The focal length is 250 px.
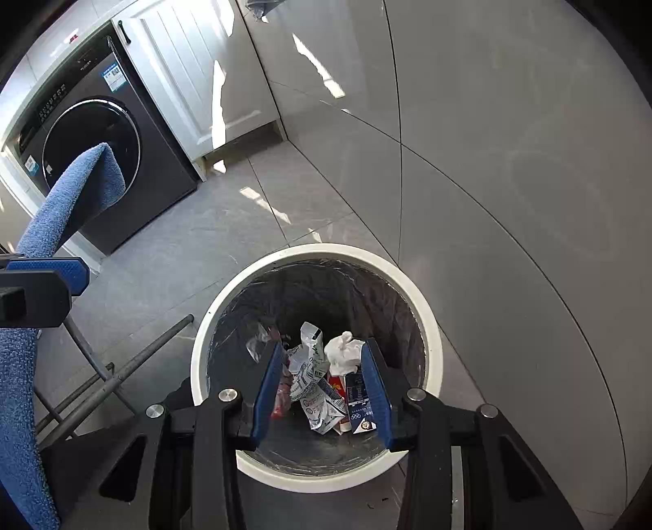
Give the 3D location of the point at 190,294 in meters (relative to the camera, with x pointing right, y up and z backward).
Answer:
(-0.367, -0.028, -0.641)

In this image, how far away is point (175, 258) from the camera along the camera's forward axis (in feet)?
2.395

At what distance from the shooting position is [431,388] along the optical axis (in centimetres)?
17.8

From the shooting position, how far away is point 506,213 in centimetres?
18.1

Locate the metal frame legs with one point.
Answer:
[126, 370]

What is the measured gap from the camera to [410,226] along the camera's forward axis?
1.306 ft

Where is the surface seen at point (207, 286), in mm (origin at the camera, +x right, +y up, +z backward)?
(-312, -6, -640)

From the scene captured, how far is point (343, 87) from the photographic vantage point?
0.319 m

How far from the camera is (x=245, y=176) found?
86.8 centimetres

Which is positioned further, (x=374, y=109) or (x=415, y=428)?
(x=374, y=109)

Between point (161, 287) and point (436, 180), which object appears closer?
point (436, 180)

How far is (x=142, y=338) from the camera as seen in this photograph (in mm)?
609

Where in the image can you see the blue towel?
(25, 387)

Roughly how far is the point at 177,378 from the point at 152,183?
29.10 inches

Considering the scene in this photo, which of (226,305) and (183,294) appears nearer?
(226,305)

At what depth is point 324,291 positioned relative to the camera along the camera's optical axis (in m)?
0.323

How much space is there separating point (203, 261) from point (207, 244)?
67 millimetres

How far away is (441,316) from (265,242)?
48.0 centimetres

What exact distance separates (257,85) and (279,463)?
3.464ft
